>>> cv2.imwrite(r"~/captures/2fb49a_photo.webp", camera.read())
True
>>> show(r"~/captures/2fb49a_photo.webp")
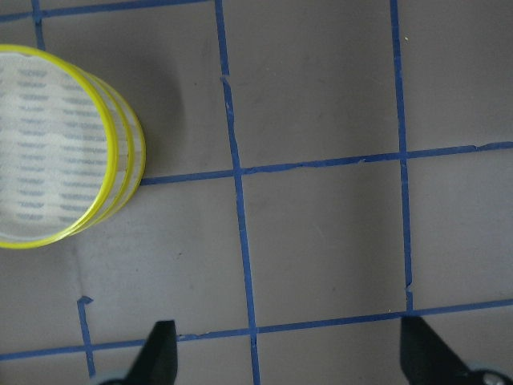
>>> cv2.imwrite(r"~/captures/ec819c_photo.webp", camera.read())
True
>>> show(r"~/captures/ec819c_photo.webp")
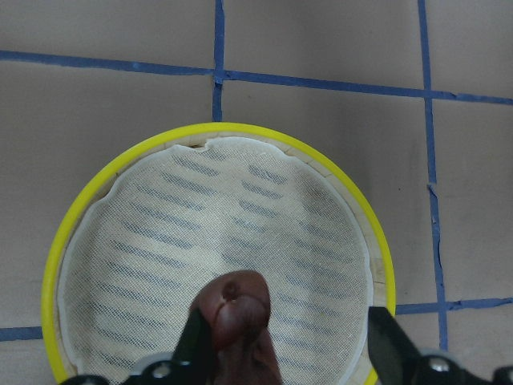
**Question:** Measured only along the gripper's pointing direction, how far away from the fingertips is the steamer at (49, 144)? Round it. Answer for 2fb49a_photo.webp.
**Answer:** Approximately 28 cm

